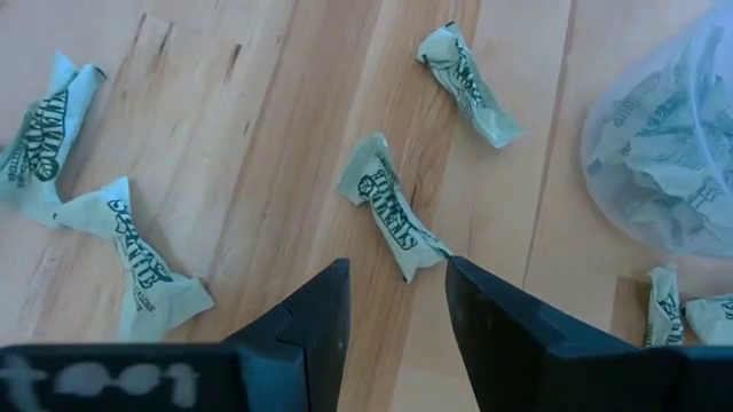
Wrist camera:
From the tips of the fingers, how far forward along the approach axis is the sachet? (Unit: mm) A rough figure will do. Number only.
33
up or down, end-effector frame, gripper line to the sachet, how far
(Unit: mm) A rough figure will do. Number only. Use signs: + is up.
+10
